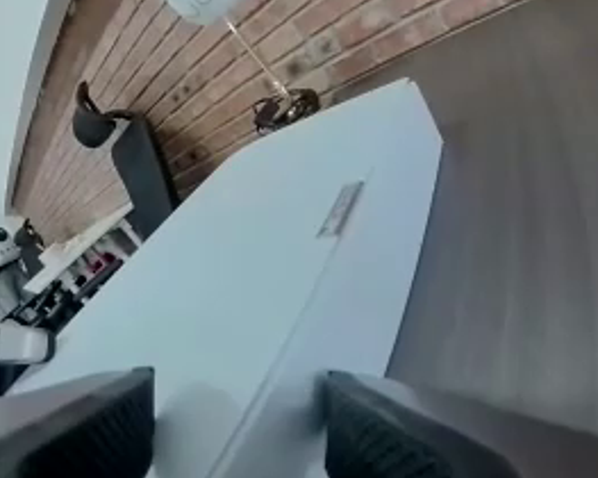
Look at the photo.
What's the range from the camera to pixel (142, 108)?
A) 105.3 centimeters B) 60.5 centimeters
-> A
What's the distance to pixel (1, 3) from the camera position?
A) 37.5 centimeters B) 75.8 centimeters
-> B
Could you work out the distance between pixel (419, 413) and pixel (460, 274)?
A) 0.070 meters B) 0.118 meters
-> B
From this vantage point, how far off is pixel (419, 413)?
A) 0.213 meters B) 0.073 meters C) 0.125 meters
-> B
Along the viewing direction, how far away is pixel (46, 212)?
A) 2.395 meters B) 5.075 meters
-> A
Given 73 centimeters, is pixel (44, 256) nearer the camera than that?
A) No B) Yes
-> A
